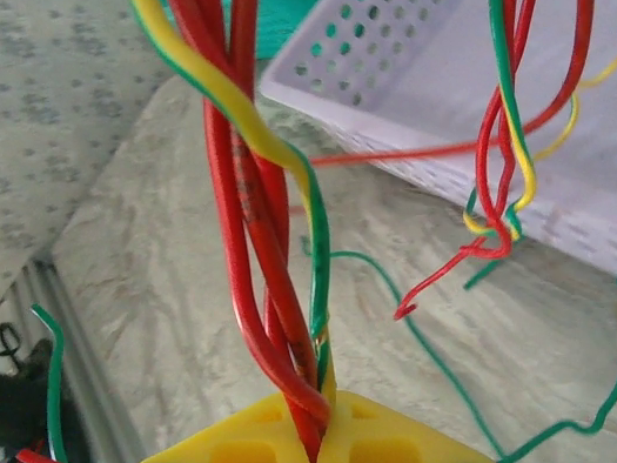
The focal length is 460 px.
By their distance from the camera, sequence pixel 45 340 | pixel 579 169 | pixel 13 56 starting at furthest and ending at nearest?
pixel 13 56, pixel 45 340, pixel 579 169

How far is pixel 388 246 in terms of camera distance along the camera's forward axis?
28.2cm

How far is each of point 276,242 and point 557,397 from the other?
0.610 ft

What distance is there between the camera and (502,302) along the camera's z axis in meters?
0.223

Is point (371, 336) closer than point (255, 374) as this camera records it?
Yes

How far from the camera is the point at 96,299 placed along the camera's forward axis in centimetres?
48.7

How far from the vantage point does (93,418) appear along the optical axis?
39.4 centimetres

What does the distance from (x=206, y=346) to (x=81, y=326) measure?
21.5 centimetres

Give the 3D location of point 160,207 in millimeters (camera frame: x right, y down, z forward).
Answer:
(-157, -25, 488)

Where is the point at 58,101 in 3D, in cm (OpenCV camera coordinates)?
(-34.6, -17.9, 63.5)

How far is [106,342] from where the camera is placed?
438 millimetres

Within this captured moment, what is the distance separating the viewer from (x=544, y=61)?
0.861 feet

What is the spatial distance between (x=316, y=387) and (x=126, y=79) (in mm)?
709

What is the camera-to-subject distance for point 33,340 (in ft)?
1.783

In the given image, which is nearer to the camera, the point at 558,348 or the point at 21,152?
the point at 558,348

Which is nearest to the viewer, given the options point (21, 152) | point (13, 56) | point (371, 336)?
point (371, 336)

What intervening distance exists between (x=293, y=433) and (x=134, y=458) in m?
0.326

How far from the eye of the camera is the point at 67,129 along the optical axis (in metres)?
0.653

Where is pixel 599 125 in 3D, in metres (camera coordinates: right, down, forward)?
(0.148, -0.054, 0.233)

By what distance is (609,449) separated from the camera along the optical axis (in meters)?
0.173

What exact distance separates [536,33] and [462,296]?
6.63 inches

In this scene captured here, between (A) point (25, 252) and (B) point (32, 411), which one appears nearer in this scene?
(B) point (32, 411)

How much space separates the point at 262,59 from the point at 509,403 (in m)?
0.404
